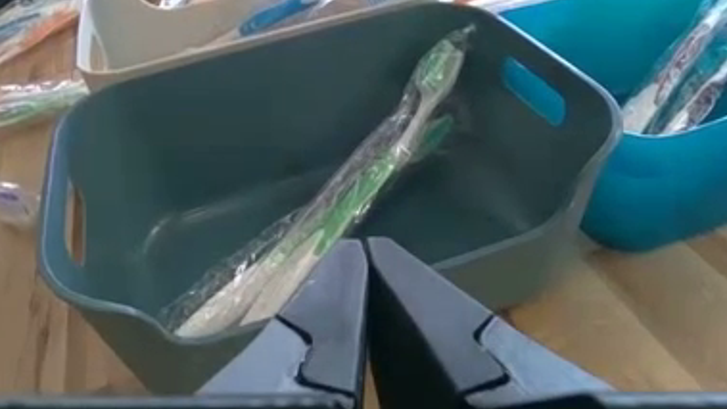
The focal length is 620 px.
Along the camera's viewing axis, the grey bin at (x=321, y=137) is 32 centimeters out.
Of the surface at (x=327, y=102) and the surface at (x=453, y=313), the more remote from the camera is the surface at (x=327, y=102).
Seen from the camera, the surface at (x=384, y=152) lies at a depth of 29 centimeters.
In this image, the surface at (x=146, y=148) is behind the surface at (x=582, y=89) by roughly 6 centimeters.
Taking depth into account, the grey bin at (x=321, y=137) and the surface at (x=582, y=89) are 14 centimeters apart.
